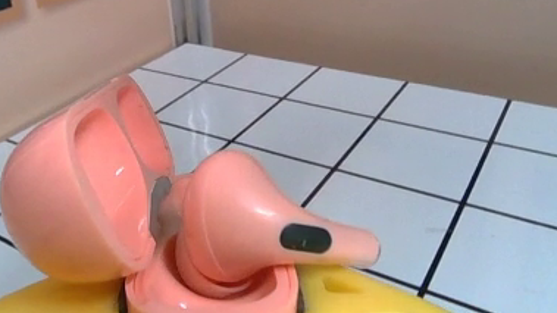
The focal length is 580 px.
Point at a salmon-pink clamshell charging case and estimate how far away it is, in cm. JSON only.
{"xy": [78, 181], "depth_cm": 6.2}
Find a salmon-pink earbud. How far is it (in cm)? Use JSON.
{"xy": [241, 227], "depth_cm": 7.0}
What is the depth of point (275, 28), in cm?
76.5
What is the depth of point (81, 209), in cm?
6.2
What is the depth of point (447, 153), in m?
0.48
